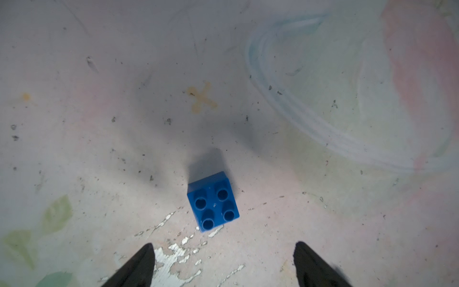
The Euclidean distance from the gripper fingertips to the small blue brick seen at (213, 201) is 3.1 cm.
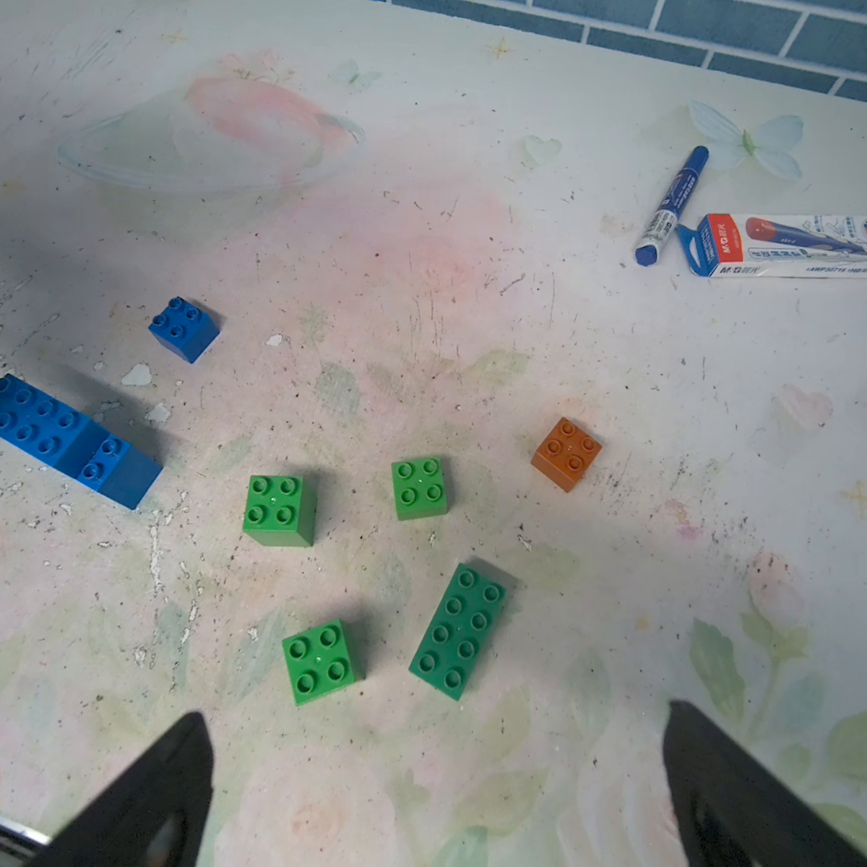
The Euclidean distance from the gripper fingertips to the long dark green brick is 18.6 cm.
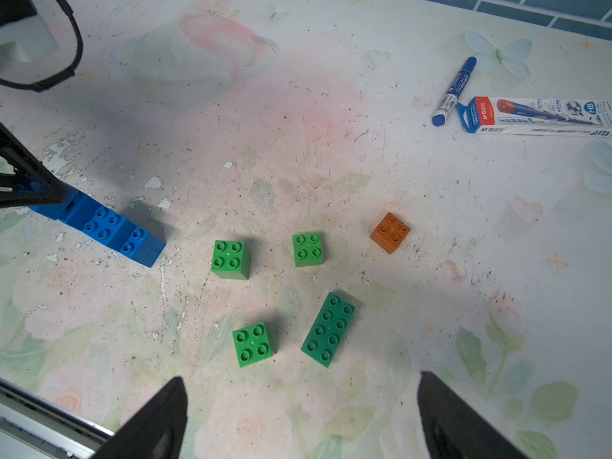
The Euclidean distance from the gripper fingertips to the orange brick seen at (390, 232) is 23.1 cm.
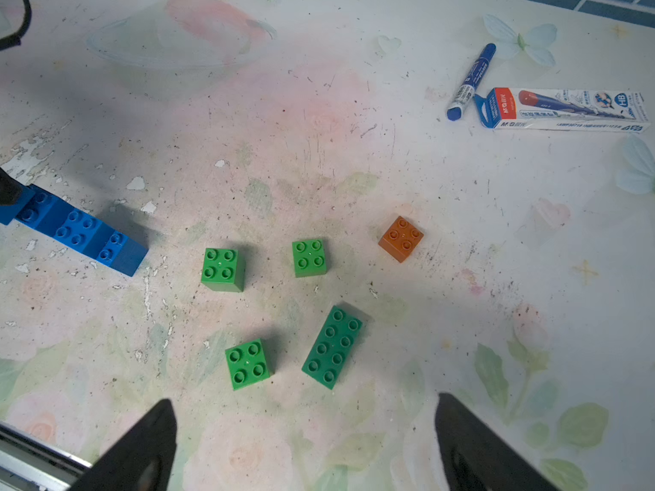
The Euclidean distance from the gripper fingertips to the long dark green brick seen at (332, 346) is 17.5 cm.
